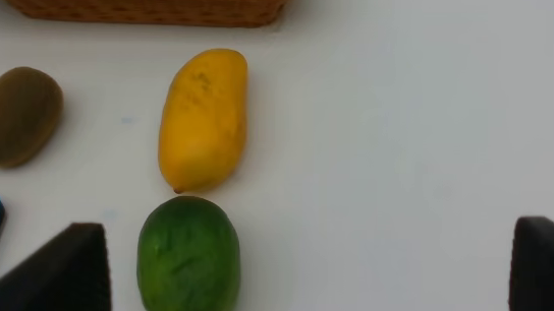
- Someone meant to say 'the right one' of the green fruit located at [188, 250] and the kiwi located at [12, 120], as the camera sees them, but said 'the left one' by mistake. Which did they intend, the green fruit located at [188, 250] or the kiwi located at [12, 120]?
- The green fruit
- Scanning the photo from left to right, which object comes up first: the kiwi located at [12, 120] or the green fruit located at [188, 250]?
- The kiwi
